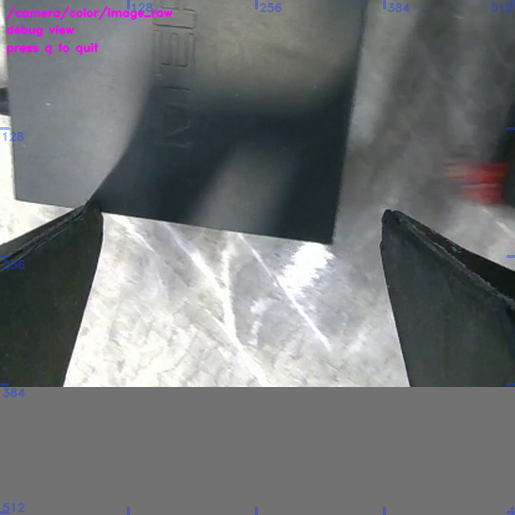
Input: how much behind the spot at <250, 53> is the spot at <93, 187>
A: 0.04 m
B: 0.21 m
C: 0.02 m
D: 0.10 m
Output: C: 0.02 m
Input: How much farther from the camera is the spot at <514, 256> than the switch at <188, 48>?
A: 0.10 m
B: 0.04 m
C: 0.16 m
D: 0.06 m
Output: B: 0.04 m
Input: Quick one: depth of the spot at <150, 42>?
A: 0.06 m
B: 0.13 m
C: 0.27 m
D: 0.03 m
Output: B: 0.13 m
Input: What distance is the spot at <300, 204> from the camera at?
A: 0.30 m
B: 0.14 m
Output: B: 0.14 m
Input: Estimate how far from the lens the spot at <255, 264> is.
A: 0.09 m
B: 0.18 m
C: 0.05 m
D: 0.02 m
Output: B: 0.18 m
